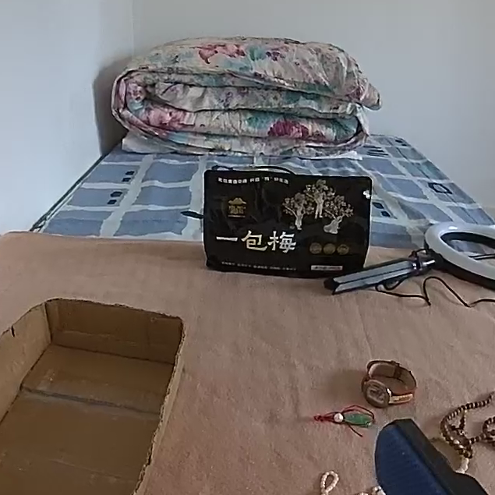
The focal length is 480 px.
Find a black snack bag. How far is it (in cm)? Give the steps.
Position in the image: (266, 219)
Endpoints: (204, 217), (369, 227)
Span in pixels = sqrt((369 - 204)^2 + (227 - 217)^2) = 165 px
Real span ≈ 23.4 cm
Distance from the camera = focal length * real span / span in pixels = 480 * 23.4 / 165 = 68.1 cm
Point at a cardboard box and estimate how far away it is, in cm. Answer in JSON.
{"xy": [72, 395], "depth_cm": 46.8}
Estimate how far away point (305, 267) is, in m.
0.671
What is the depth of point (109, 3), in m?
1.256
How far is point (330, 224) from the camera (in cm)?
64.1
